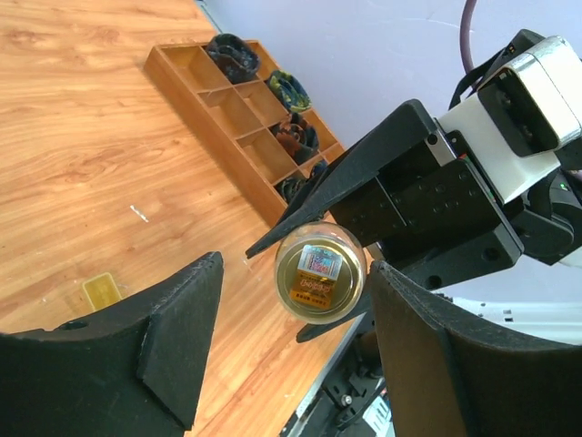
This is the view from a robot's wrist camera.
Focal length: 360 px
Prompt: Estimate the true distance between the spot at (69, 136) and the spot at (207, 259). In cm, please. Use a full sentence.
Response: Measured in 3D, the distance from the spot at (69, 136) to the spot at (207, 259) is 36.6 cm.

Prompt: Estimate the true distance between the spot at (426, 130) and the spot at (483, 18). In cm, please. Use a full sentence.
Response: Measured in 3D, the distance from the spot at (426, 130) to the spot at (483, 18) is 52.3 cm.

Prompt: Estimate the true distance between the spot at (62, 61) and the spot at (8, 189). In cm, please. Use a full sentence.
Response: Measured in 3D, the distance from the spot at (62, 61) to the spot at (8, 189) is 20.3 cm.

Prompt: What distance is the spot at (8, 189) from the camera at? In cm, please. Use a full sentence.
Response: From the viewpoint of this photo, the spot at (8, 189) is 33.6 cm away.

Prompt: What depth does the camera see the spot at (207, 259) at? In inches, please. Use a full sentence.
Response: The distance from the camera to the spot at (207, 259) is 5.4 in.

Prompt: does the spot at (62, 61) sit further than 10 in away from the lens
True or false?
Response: true

